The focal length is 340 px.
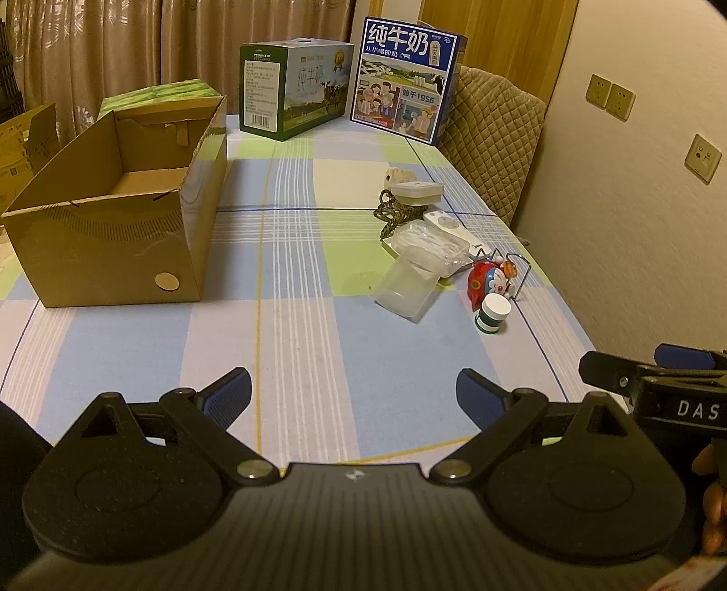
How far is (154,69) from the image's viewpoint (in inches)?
44.50

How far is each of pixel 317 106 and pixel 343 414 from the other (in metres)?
0.67

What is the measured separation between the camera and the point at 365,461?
0.24 metres

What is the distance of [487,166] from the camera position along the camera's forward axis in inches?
35.59

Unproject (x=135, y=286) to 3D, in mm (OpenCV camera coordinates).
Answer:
(-219, -3, 287)

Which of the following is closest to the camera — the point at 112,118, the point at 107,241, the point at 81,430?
the point at 81,430

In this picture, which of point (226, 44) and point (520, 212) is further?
point (226, 44)

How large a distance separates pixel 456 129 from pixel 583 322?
2.195 feet

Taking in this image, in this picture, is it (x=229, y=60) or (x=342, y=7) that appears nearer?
(x=342, y=7)

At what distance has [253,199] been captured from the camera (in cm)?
47.4

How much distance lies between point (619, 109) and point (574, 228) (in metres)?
0.40

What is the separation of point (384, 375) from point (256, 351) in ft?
0.38

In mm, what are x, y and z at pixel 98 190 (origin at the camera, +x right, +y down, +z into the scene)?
(-402, -154, 402)

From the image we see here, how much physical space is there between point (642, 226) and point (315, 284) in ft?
2.71

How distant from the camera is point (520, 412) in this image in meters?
0.08

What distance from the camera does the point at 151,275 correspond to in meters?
0.28

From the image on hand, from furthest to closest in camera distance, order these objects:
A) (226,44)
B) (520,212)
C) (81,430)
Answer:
(226,44)
(520,212)
(81,430)

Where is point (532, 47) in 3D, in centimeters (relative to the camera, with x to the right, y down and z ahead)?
(52.3, -71.1, 70.7)

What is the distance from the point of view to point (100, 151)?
39.1 cm

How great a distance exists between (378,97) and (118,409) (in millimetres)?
819

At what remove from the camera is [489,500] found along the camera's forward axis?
1.92 inches

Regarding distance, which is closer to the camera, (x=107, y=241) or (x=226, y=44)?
(x=107, y=241)

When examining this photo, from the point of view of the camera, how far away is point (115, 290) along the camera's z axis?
0.934 feet
